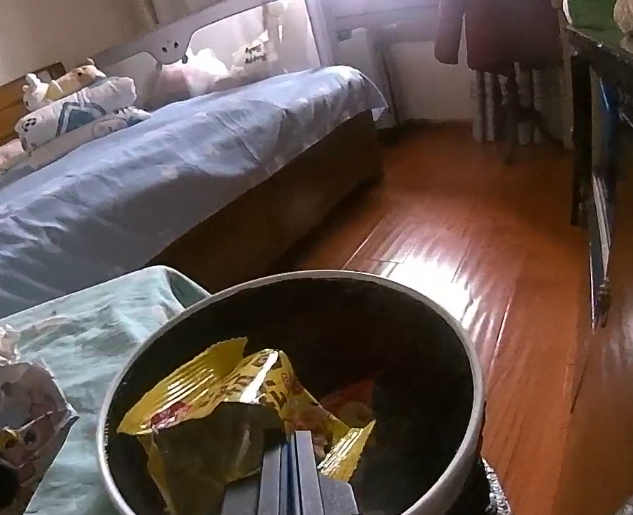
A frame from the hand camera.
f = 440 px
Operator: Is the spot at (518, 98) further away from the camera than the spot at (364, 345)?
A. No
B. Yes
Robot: B
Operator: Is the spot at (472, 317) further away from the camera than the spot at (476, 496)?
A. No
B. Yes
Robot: B
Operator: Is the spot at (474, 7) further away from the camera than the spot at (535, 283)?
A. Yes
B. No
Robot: A
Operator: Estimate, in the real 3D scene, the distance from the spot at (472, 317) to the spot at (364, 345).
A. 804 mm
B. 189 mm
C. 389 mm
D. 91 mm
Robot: A
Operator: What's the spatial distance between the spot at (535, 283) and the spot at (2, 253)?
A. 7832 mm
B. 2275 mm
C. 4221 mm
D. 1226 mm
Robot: D
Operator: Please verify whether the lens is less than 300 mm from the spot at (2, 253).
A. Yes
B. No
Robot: B
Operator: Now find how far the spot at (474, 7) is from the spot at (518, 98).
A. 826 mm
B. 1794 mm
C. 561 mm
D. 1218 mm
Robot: C
